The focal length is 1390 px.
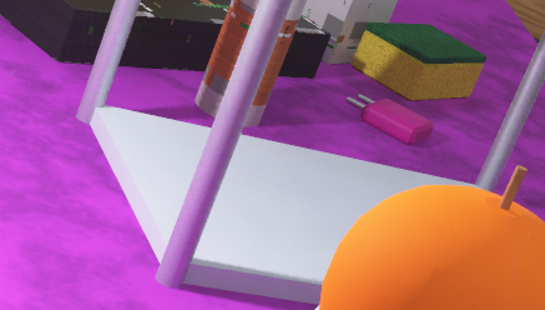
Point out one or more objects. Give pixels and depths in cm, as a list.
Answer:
- sponge (418,61): 104.6 cm
- charger (393,119): 95.2 cm

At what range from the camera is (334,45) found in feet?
3.472

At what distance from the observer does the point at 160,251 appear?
651 mm

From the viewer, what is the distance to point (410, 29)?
1.103 metres

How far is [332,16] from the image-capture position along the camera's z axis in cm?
105.7

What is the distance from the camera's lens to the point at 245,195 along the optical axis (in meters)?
0.733

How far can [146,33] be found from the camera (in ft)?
2.900

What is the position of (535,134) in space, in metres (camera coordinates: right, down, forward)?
(0.209, -0.016, 1.102)

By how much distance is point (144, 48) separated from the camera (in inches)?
35.00

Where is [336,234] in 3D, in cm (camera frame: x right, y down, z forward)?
(3.3, 4.2, 73.0)

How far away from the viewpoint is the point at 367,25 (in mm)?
1072
